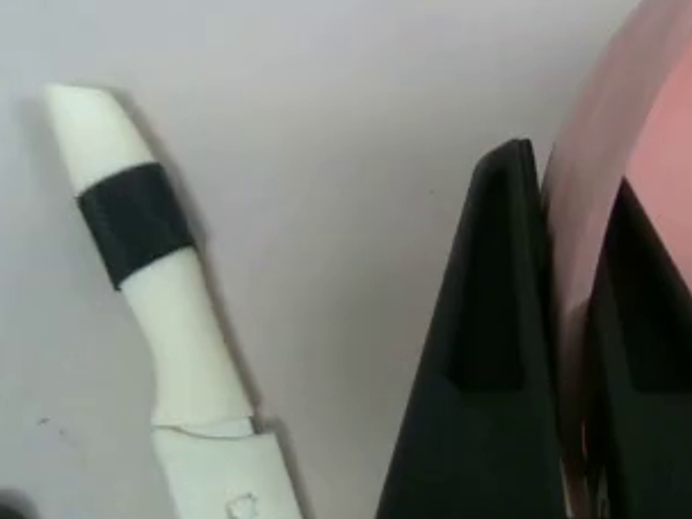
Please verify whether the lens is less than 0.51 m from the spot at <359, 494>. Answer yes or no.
yes
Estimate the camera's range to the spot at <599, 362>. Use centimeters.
Somewhere near 7.8 cm.
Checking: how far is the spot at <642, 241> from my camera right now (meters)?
Somewhere near 0.089 m.
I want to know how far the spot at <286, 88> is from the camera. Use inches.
About 9.9 in.
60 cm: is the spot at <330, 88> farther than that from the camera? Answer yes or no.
no
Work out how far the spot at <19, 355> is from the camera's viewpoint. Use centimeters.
Depth: 22.7 cm.
